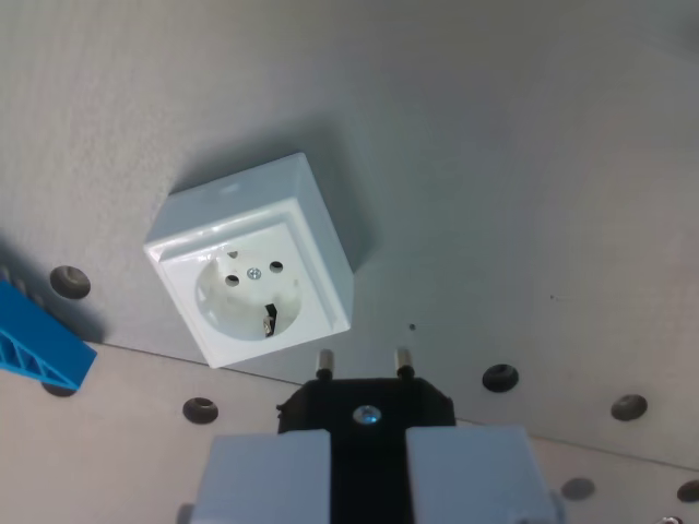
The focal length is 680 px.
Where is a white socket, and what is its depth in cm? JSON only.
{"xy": [241, 245], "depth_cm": 24.2}
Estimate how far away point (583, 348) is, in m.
0.320
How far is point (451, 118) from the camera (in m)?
0.267
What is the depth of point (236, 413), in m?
0.336
